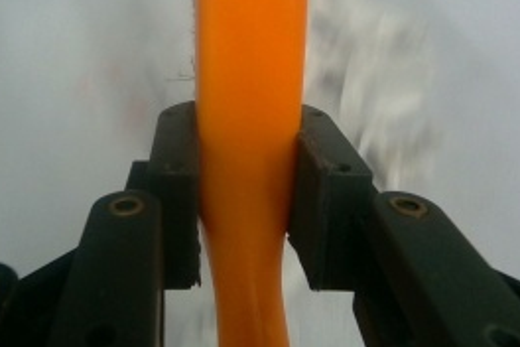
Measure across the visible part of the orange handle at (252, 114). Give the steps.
Real size ≈ 2.0 cm
Endpoints: (199, 114), (298, 114)
Size in the image = 298 - 199 = 99 px
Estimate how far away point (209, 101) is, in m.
0.088
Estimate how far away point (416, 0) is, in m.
0.244
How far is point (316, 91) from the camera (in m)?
0.236
